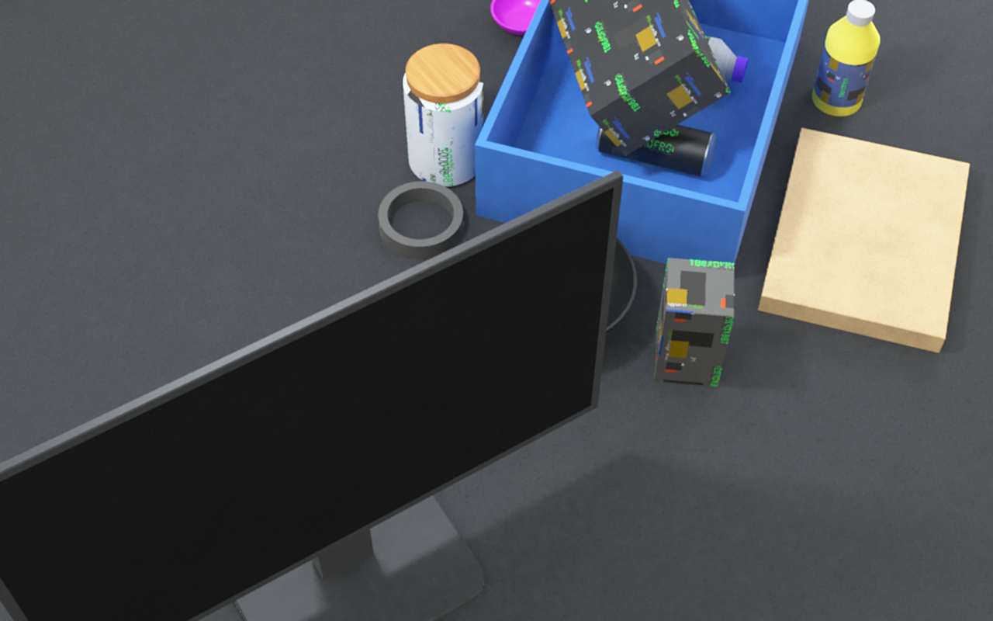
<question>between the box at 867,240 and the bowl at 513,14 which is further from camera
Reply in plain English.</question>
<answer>Comparing the box at 867,240 with the bowl at 513,14, the object at greater depth is the bowl.</answer>
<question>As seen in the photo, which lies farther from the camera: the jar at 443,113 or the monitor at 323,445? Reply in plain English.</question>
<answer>Of the jar at 443,113 and the monitor at 323,445, the camera is farther from the jar.</answer>
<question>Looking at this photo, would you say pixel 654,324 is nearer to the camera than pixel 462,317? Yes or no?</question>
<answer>no</answer>
